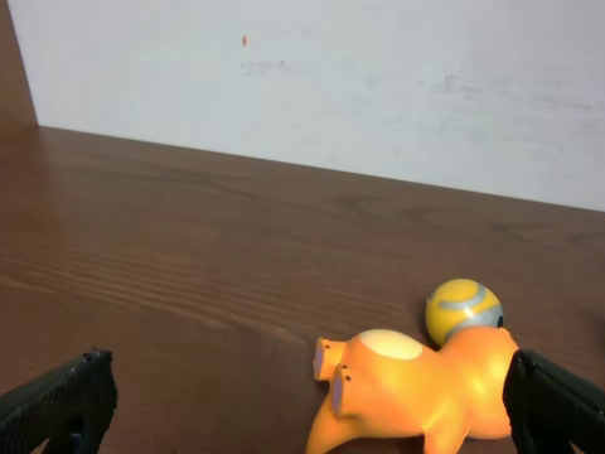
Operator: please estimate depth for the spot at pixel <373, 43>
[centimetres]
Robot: Looks like 51.4 centimetres.
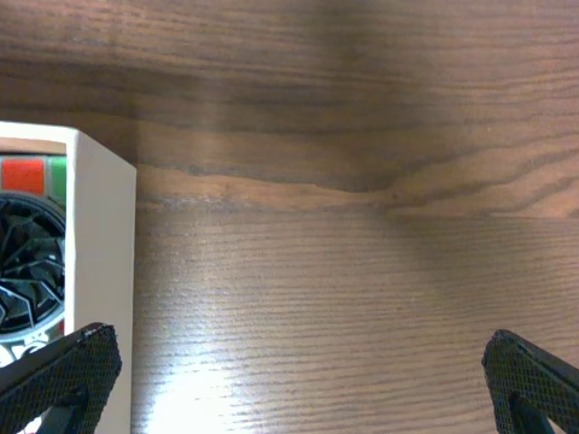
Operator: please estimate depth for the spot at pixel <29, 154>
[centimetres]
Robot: Looks like 15.5 centimetres.
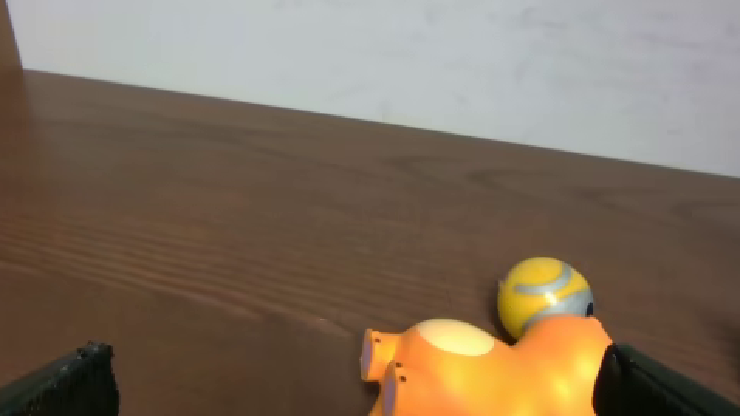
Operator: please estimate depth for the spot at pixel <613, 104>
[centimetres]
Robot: Looks like 56.5 centimetres.
